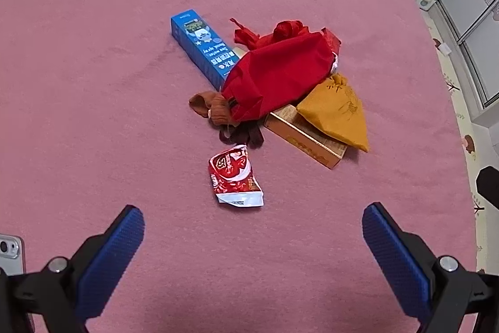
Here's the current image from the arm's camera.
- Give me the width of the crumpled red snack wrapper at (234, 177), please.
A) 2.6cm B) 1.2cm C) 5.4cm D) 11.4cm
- C)
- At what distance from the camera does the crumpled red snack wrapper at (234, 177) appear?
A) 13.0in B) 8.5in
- A)
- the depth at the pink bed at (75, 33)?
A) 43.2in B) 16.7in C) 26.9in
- B)
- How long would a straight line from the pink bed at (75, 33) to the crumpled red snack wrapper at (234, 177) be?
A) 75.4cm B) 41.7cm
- B)
